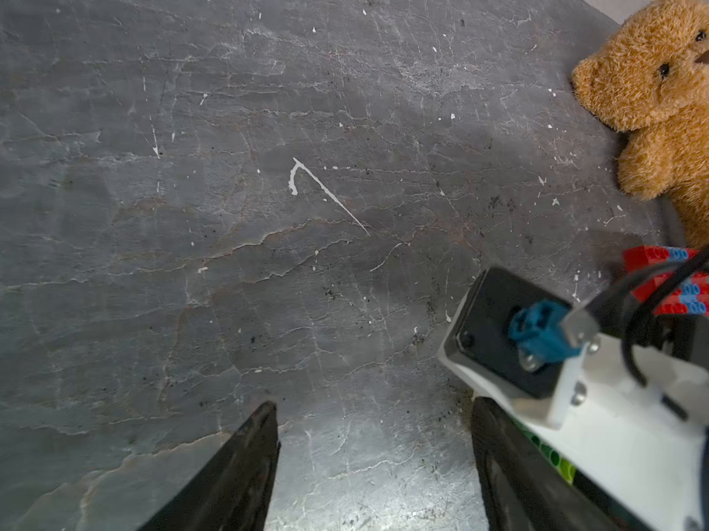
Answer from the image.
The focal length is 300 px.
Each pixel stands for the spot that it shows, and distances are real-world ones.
- Distance between pixel x=679, y=152 and pixel x=292, y=494 please
- 48.8 cm
- Pixel x=429, y=365 closer than pixel x=679, y=152? Write 1 for yes and 0 for no.
- 1
- What's the distance to pixel x=231, y=23 from the camera position?
- 20.9 cm
- what depth is pixel x=292, y=494 at
- 15.8 cm
- Tell me how far it is between pixel x=231, y=23 and pixel x=698, y=228.
- 51.3 cm
- pixel x=321, y=470 further than 10 cm from cam
Write 1 for yes and 0 for no.
- 1
- Depth reading at pixel x=698, y=228?
- 31.4 cm
